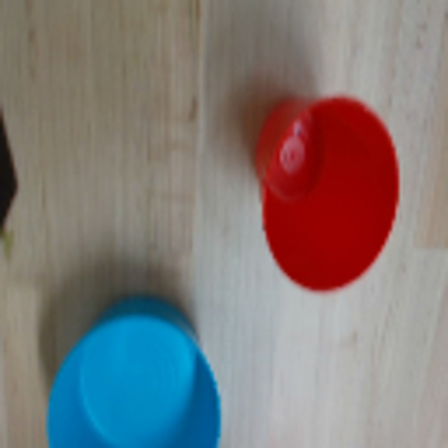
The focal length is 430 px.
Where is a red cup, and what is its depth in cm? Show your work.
Position in the image: (327, 169)
Edges: (264, 194), (397, 194)
Apparent size = 397 − 264 = 133 px
Actual size ≈ 8.9 cm
Distance from the camera = focal length × actual size ÷ apparent size = 430 × 8.9 ÷ 133 = 28.8 cm
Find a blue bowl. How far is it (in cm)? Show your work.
Position in the image: (141, 379)
Edges: (61, 372), (211, 372)
Apparent size = 211 − 61 = 150 px
Actual size ≈ 10.7 cm
Distance from the camera = focal length × actual size ÷ apparent size = 430 × 10.7 ÷ 150 = 30.7 cm
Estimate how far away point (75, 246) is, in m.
0.31
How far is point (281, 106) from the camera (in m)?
0.29
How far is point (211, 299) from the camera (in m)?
0.33
